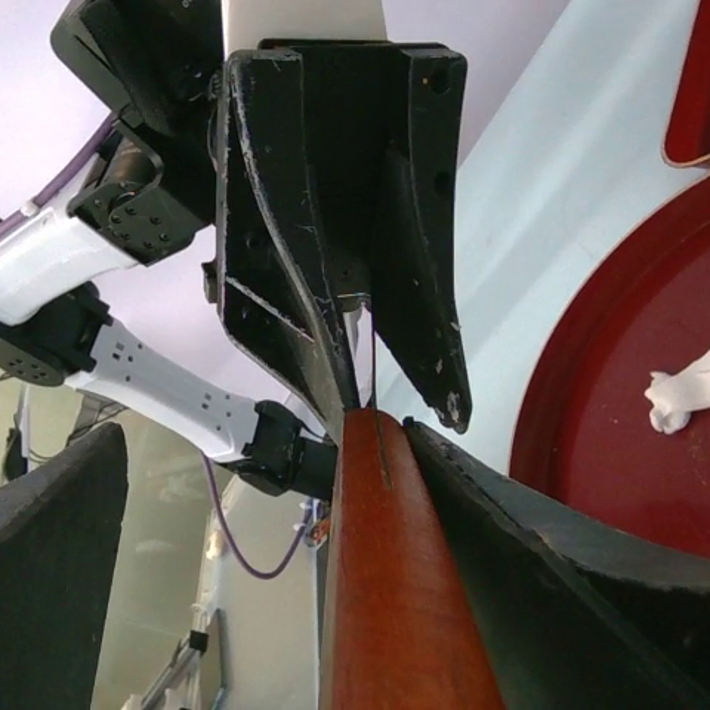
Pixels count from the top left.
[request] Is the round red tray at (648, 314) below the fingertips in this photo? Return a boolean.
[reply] False
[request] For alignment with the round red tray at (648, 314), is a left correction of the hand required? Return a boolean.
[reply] False
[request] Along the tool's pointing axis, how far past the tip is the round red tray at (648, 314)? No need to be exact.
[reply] ~19 centimetres
